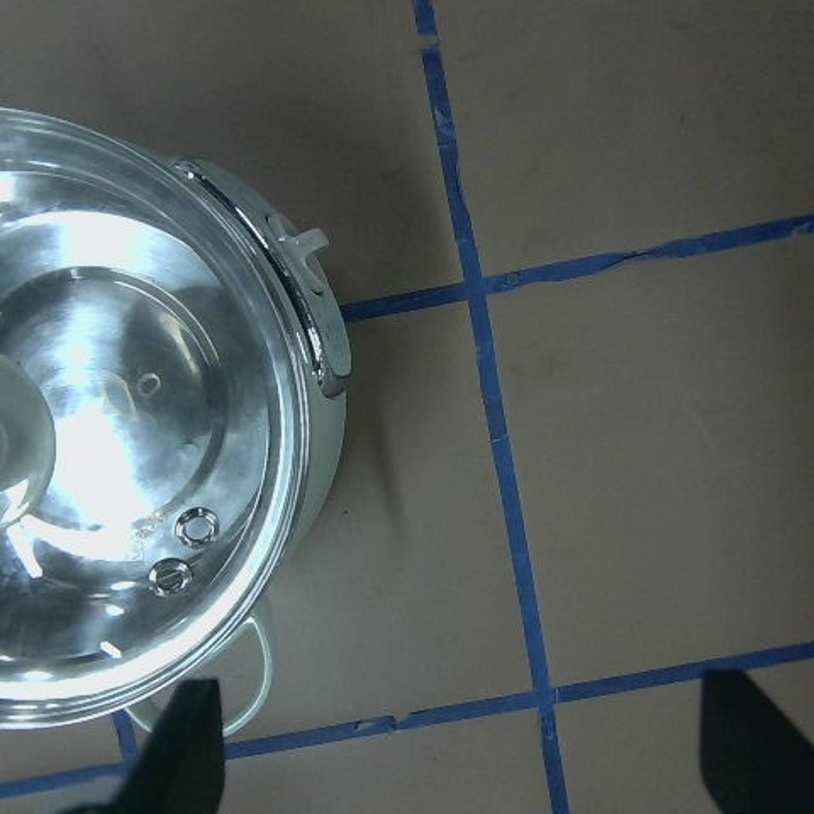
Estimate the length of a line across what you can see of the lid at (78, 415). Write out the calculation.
Physical size ≈ 23.2 cm
Edges: (78, 128), (78, 718)
Size in the image = 718 − 128 = 590 px
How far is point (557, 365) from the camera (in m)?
0.430
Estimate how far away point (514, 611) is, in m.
0.447
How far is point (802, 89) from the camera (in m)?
0.411
